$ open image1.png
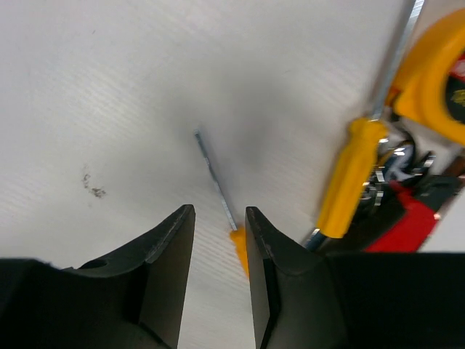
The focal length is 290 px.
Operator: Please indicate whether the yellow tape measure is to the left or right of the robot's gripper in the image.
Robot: right
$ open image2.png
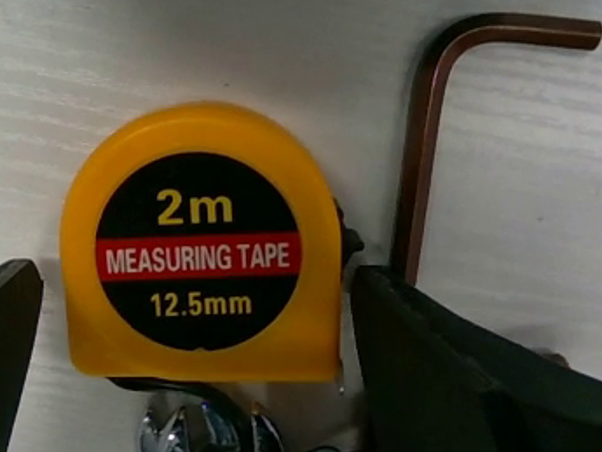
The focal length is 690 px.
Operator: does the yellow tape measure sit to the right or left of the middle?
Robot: left
